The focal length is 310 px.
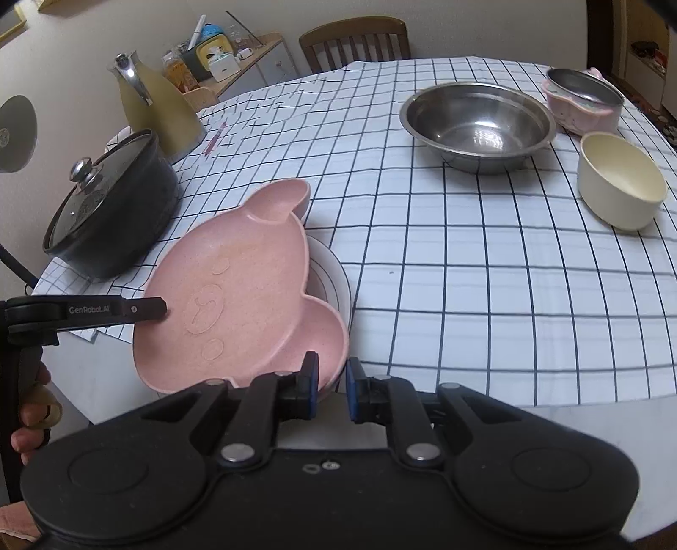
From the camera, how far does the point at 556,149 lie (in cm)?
29.5

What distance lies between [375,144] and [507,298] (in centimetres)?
27.0

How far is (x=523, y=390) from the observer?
18.8cm

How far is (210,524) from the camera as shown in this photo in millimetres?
37

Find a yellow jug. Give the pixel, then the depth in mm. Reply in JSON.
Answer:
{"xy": [156, 114], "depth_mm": 483}

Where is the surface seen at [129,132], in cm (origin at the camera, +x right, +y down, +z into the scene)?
(-53.8, -41.5, 63.6)

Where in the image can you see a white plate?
(334, 283)

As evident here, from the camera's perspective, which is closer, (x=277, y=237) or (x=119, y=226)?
(x=277, y=237)

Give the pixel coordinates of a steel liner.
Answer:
(580, 97)

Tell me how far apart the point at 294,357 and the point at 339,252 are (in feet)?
0.52

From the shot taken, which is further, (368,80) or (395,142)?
(368,80)

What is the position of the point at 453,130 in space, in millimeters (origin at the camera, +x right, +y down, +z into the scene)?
(161, -209, 358)

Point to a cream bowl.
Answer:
(617, 181)

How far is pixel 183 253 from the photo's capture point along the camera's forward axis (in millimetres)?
235

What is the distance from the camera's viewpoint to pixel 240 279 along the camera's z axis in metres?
0.21

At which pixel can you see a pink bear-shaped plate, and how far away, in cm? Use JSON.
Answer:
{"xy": [237, 296], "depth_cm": 20.7}

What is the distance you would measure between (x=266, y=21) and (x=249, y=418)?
142.8 centimetres

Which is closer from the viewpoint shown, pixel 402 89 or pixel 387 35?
pixel 402 89

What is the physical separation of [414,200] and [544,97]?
0.35m

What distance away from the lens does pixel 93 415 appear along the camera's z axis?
0.29m

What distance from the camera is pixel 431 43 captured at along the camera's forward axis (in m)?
0.90

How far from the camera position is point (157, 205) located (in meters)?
0.40

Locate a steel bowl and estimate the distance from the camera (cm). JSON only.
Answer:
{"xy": [478, 123], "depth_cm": 35.1}
